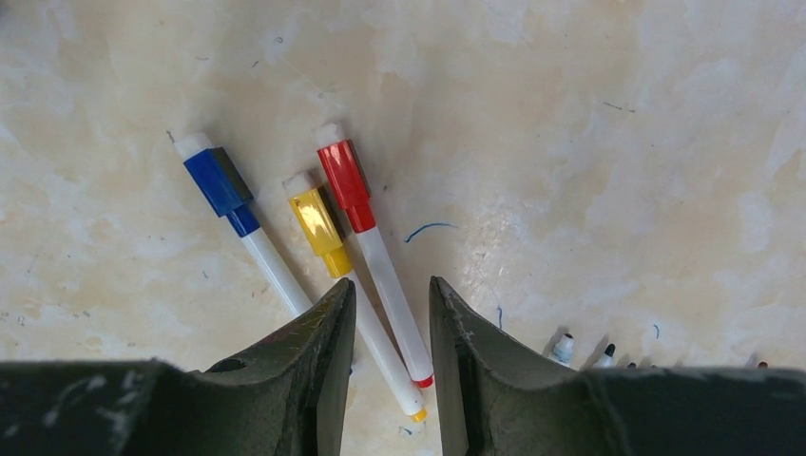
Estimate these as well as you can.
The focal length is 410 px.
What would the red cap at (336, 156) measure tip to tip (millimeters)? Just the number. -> 34
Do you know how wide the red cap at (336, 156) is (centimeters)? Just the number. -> 1.1
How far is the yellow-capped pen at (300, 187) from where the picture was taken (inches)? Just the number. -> 6.2
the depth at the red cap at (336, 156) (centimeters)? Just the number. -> 14.5
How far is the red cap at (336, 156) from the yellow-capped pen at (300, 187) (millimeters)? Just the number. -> 23
